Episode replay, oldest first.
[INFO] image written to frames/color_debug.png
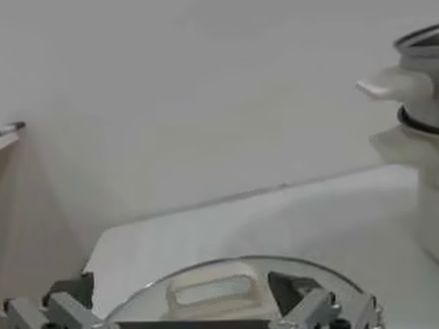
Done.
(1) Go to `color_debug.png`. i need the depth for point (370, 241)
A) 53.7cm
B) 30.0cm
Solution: A
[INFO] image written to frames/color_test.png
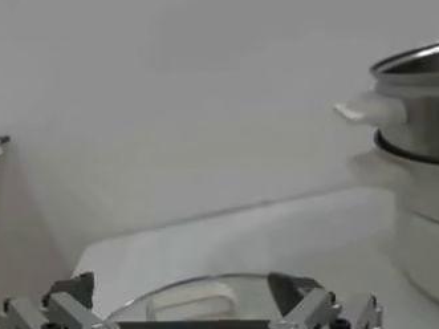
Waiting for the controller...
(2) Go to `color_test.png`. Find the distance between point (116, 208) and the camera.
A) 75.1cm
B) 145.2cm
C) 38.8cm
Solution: A
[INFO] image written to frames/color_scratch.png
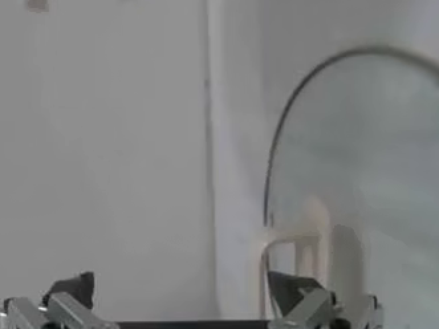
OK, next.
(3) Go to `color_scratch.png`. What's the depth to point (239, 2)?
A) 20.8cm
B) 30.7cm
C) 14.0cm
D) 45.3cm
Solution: D
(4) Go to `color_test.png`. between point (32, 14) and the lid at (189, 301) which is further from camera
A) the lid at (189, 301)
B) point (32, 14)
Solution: B
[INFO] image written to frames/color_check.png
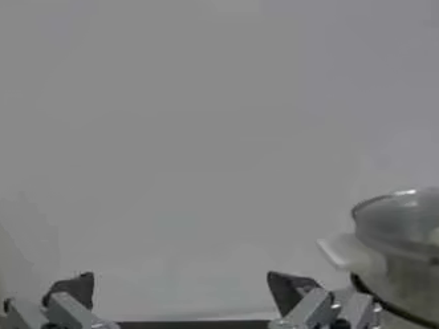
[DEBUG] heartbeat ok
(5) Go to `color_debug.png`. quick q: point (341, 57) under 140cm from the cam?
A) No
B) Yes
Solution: B
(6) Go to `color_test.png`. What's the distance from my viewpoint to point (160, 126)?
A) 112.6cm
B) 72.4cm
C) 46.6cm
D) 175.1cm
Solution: B
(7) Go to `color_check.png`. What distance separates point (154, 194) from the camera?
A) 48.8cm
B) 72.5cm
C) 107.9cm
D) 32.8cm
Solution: B
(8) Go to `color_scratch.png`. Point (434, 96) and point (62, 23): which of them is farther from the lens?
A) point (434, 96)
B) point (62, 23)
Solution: B
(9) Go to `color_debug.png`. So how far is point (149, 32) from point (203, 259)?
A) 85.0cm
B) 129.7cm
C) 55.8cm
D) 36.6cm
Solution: D
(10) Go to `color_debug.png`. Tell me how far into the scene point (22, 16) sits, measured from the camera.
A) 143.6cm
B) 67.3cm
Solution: B
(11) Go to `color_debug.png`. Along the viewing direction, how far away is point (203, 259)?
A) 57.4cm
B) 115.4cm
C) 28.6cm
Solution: A
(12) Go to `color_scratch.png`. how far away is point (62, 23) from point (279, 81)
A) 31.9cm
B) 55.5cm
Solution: A
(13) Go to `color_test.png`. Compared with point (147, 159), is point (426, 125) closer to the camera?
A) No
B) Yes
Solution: B
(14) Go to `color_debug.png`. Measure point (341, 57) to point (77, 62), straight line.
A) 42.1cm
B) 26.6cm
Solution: A
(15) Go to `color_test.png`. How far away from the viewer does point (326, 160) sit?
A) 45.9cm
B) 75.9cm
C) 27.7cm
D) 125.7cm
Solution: B
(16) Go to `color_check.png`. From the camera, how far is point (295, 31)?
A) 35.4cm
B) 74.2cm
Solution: B
